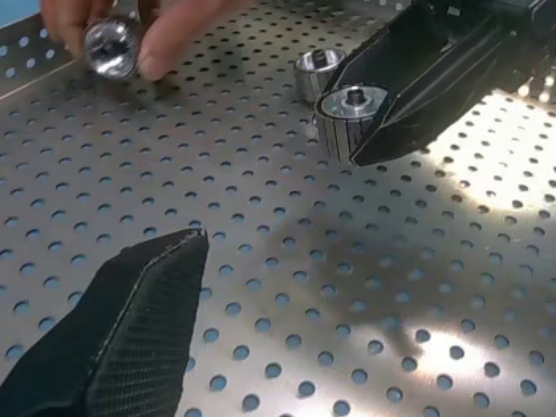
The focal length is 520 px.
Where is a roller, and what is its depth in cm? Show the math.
Pixel: (112, 45)
Endpoints: (105, 77), (117, 13)
Apparent size = √((117 − 105)² + (77 − 13)²) = 65 px
True size ≈ 3.9 cm
Distance = focal length × true size ÷ apparent size = 520 × 3.9 ÷ 65 = 31.2 cm
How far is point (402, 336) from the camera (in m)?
0.21
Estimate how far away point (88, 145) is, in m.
0.29
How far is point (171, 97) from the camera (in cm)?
32.5
